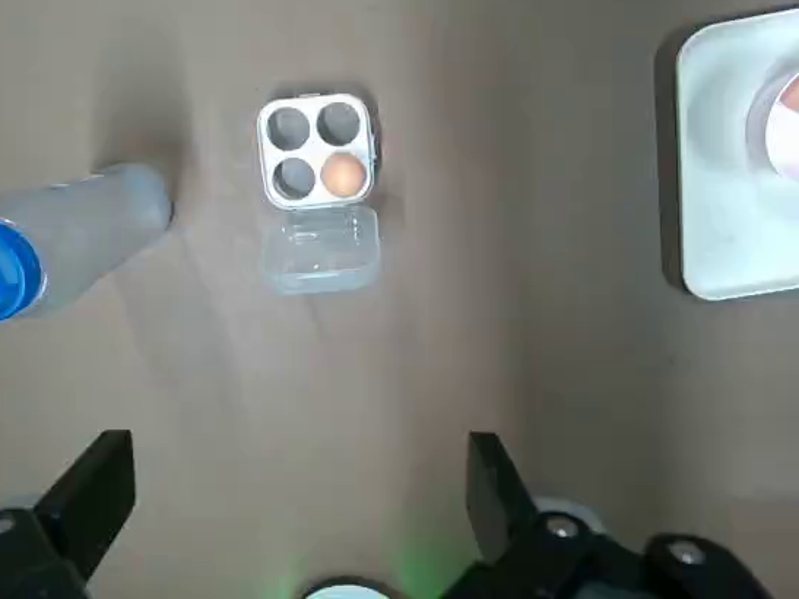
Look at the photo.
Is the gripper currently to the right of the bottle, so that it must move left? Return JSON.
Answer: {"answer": true}
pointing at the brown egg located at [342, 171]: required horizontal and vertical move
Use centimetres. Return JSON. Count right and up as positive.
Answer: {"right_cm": 1.0, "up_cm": 8.1}
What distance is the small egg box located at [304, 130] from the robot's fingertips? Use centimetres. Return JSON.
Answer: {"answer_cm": 41.1}
